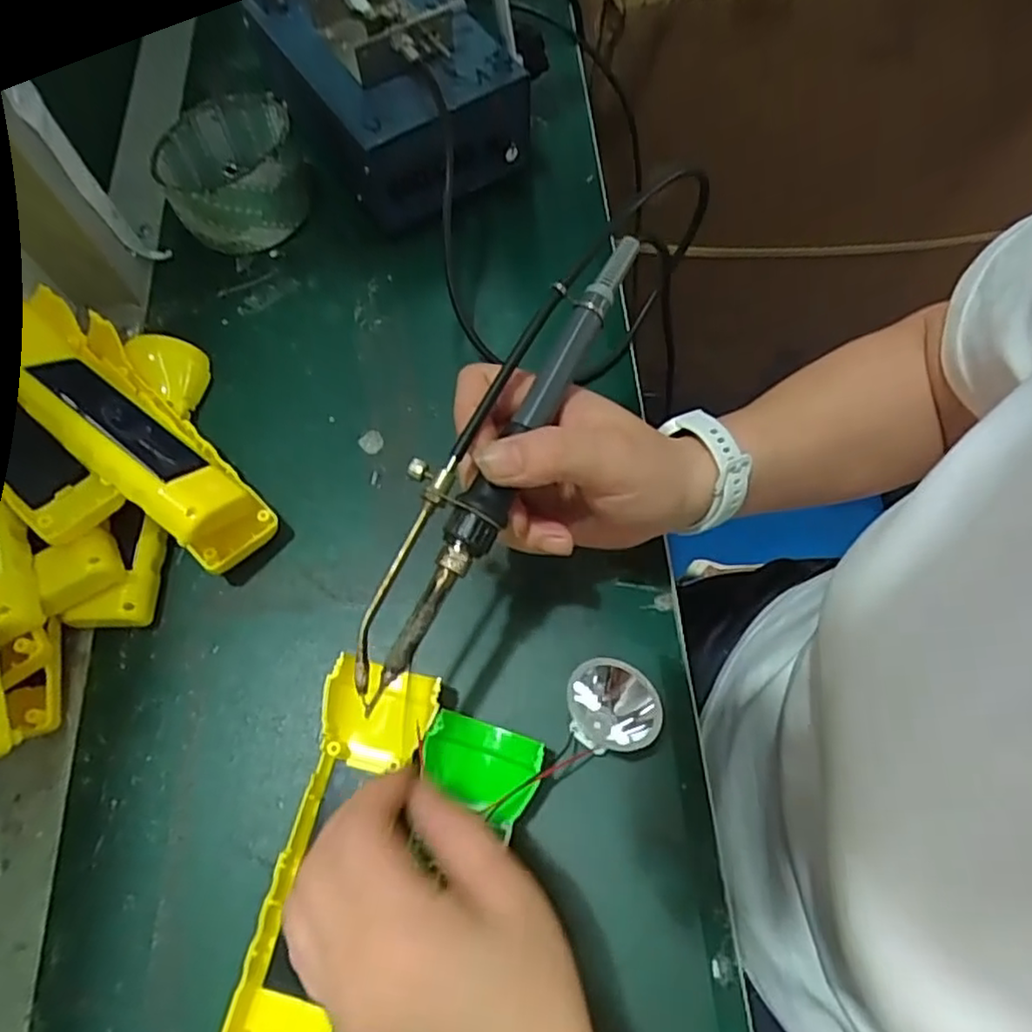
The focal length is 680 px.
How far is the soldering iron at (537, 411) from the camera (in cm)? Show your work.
Edges: (580, 296), (367, 716)
True span across the view ≈ 18.8 cm
Span in pixels = sqrt((580 - 367)^2 + (716 - 296)^2) = 471 px
Depth = focal length * true span / span in pixels = 680 * 18.8 / 471 = 27.1 cm
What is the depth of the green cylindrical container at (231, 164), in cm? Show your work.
Edges: (230, 94), (231, 256)
True span across the view ≈ 10.6 cm
Span in pixels = sqrt((231 - 230)^2 + (256 - 94)^2) = 162 px
Depth = focal length * true span / span in pixels = 680 * 10.6 / 162 = 44.5 cm
